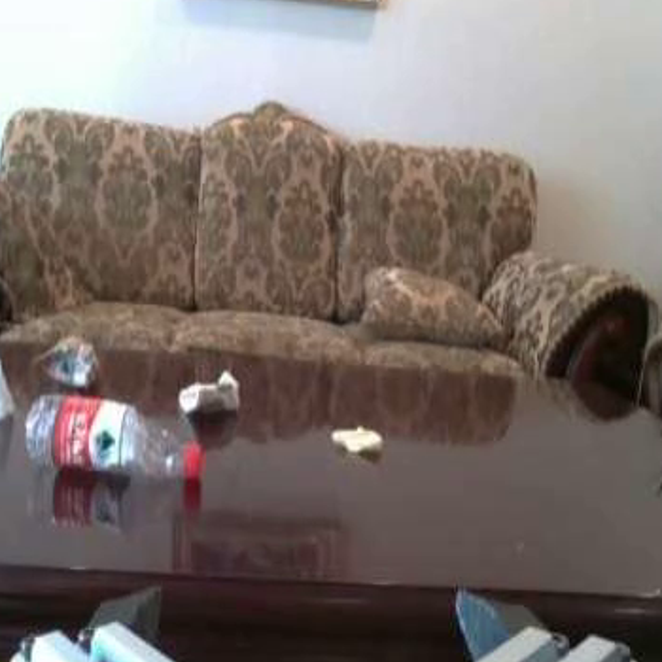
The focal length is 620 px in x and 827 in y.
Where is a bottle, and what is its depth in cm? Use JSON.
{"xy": [74, 432], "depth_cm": 75.1}
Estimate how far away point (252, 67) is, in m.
2.499
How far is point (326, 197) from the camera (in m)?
2.310
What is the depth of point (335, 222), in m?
2.318
